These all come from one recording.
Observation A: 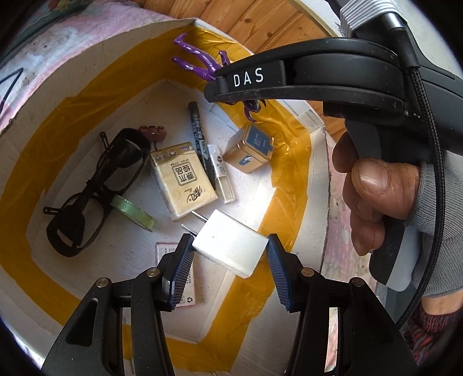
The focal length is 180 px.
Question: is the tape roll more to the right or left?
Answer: Left

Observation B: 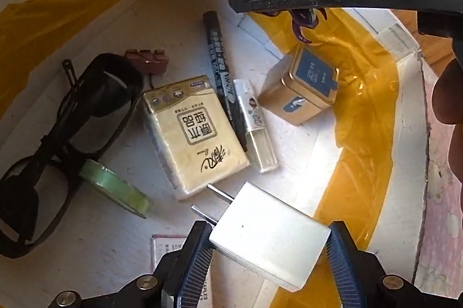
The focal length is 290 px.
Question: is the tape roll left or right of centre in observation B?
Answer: Left

